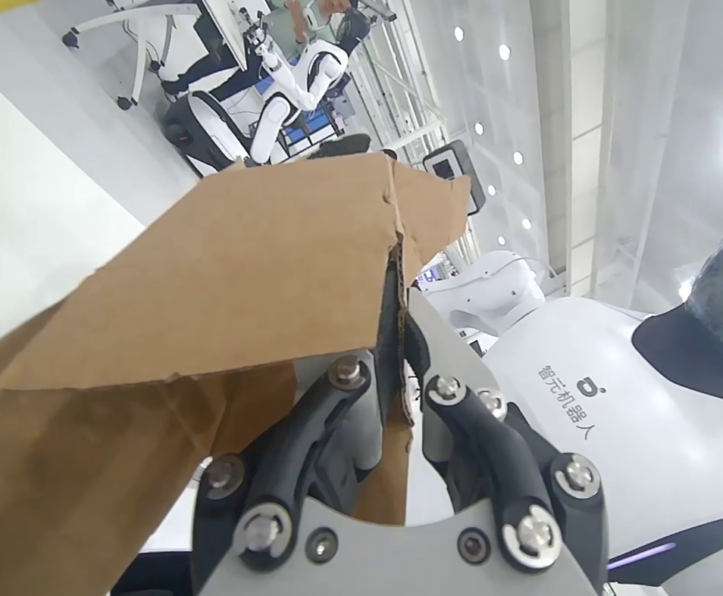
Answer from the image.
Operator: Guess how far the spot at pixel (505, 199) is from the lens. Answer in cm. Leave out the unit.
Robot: 616.8
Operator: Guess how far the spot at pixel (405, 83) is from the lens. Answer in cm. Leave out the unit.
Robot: 599.2
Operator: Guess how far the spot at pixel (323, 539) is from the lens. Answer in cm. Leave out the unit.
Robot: 6.2
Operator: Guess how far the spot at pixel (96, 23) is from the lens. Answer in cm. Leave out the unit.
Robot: 177.0
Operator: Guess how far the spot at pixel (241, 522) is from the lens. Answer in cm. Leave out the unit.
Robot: 6.3
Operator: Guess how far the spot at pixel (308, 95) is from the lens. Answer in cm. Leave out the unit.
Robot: 242.6
